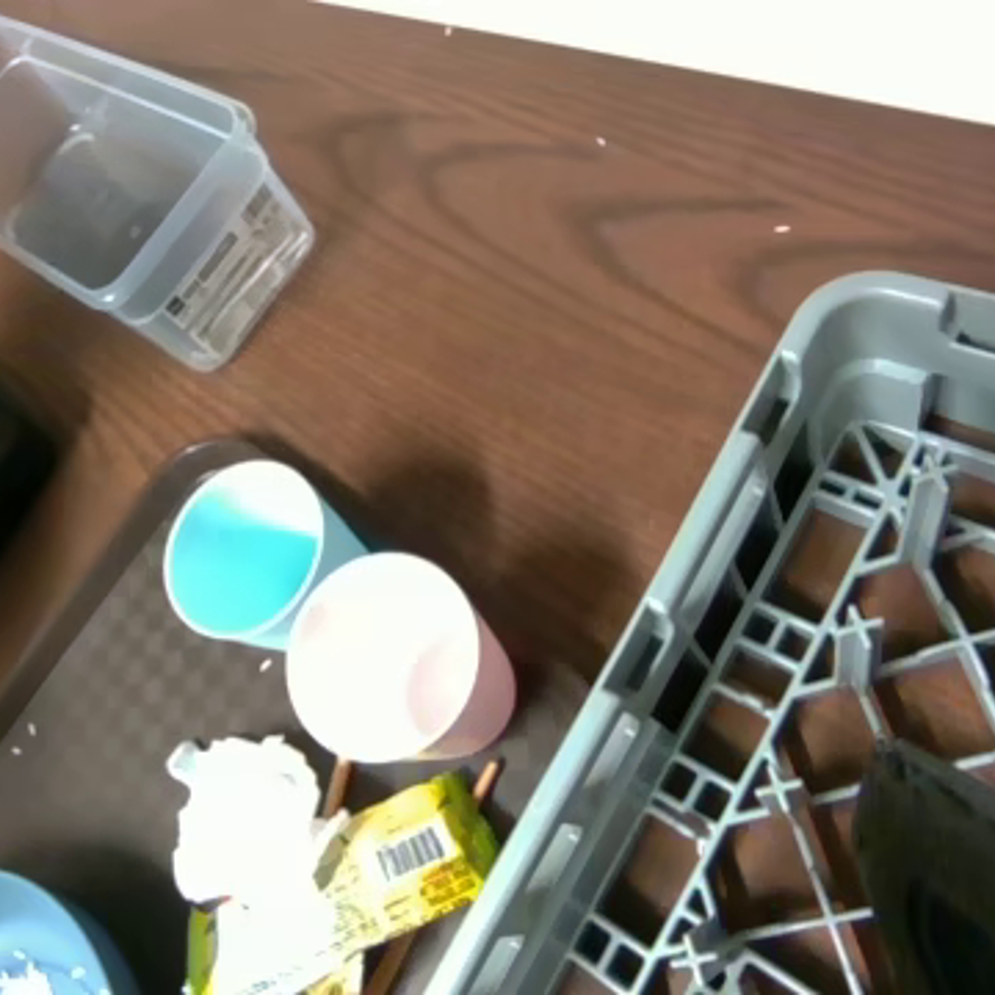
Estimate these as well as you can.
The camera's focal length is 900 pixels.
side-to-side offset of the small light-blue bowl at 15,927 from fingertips 0.193m to the left, more or less.
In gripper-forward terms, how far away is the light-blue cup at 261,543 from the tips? The light-blue cup at 261,543 is 0.289m ahead.
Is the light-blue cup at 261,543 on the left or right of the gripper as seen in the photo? That's left.
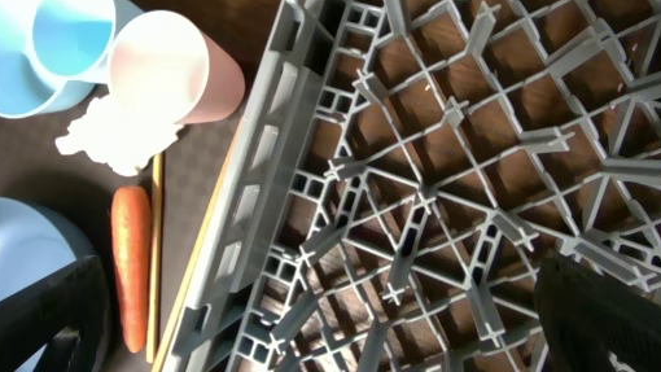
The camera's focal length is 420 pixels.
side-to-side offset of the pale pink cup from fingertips 0.113m to the left, more or less.
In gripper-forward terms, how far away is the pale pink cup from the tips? The pale pink cup is 0.234m ahead.
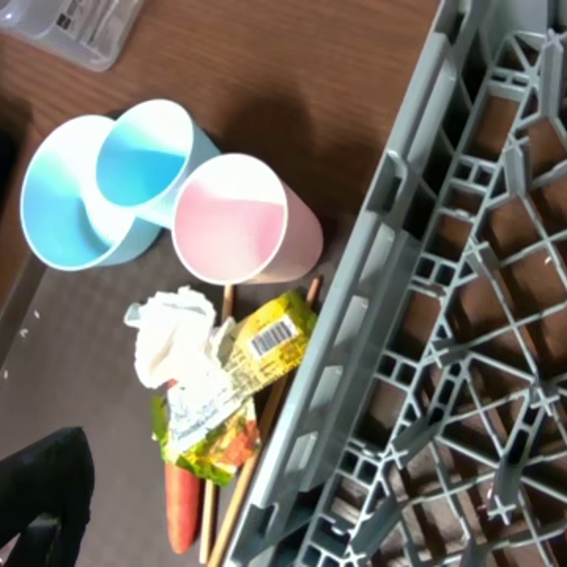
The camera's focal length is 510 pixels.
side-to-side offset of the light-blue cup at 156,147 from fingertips 0.139m to the left, more or less.
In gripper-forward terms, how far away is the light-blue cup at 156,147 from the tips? The light-blue cup at 156,147 is 0.285m ahead.
